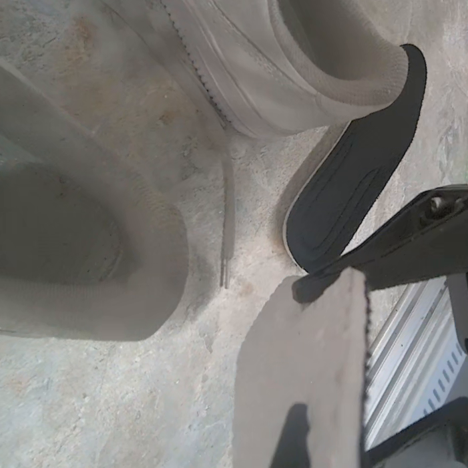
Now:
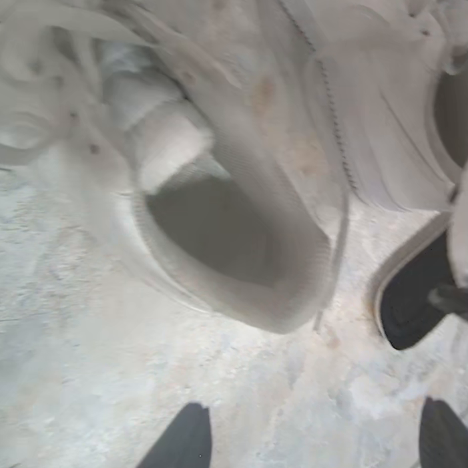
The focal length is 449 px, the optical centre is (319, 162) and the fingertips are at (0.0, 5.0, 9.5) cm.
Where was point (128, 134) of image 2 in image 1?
out of view
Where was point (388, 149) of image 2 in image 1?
[247, 72]
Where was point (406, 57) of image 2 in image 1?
out of view
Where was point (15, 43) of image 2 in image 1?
out of view
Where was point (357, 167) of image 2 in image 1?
[224, 99]
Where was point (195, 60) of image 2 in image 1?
out of view
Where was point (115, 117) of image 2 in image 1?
out of view
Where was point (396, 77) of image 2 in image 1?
out of view
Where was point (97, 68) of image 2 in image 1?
out of view
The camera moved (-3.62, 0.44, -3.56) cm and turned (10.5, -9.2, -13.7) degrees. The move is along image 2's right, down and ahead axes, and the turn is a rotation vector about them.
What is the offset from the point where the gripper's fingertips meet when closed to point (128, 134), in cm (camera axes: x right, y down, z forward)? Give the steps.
Same point in image 1: out of view, so can't triangulate
Depth ~ 17.0 cm
Right of the camera = (x - centre x) * depth / focal length = (128 - 319) * 17.0 / 449 = -7.2 cm
Down from the camera = (y - centre y) * depth / focal length = (134 - 162) * 17.0 / 449 = -1.1 cm
Offset = (right, down, depth) - fingertips = (-7.2, -1.1, 17.0) - (0.0, 5.0, 9.5) = (-7.2, -6.1, 7.5) cm
Would the fingertips close on that exact spot? no
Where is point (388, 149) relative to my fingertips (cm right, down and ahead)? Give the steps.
Same point in image 1: (247, 72)
Lens distortion: small
Corrected for the turn = (247, 72) rotated by (-10.5, 9.2, 13.7) degrees = (333, 150)
Shift in x = 333 - 388 = -55 px
Pixels from centre = 333 - 319 = 14 px
Depth = (focal length * move right - pixels from centre * move ahead) / shift = (449 * (-3.62) - 14 * (-3.56)) / (-55) = (-1625.38 - (-49.84)) / (-55) = -1575.54 / (-55) = 28.6 cm
Right of the camera = (x - centre x) * depth / focal length = (388 - 319) * 28.6 / 449 = 4.4 cm
Down from the camera = (y - centre y) * depth / focal length = (149 - 162) * 28.6 / 449 = -0.8 cm
Offset = (right, down, depth) - fingertips = (4.4, -0.8, 28.6) - (0.0, 5.0, 9.5) = (4.4, -5.8, 19.1) cm
Would the fingertips close on that exact spot? no
